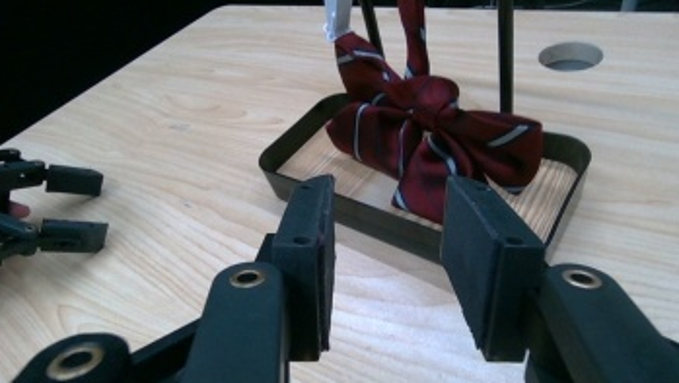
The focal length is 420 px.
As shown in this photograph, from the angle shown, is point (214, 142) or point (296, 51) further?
point (296, 51)

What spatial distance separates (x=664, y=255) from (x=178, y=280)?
0.925 feet

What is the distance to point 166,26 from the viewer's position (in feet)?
4.14

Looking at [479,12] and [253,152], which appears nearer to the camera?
[253,152]

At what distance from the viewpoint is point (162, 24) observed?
1248mm

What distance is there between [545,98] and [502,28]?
125 mm

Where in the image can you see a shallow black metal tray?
[565, 172]

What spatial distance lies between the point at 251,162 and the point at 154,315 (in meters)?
0.14

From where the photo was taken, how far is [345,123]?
11.06 inches

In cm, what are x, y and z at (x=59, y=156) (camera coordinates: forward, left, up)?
(45.1, 29.3, 3.7)

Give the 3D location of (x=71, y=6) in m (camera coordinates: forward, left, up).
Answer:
(1.035, 0.643, 0.443)

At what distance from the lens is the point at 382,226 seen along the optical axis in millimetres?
246

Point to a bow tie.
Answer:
[428, 140]

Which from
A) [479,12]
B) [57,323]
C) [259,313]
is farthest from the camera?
[479,12]

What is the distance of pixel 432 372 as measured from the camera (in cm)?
19.6

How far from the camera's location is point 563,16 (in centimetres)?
39.9

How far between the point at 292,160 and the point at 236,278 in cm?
25.9

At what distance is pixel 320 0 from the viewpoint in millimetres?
1543

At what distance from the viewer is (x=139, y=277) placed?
0.29 metres
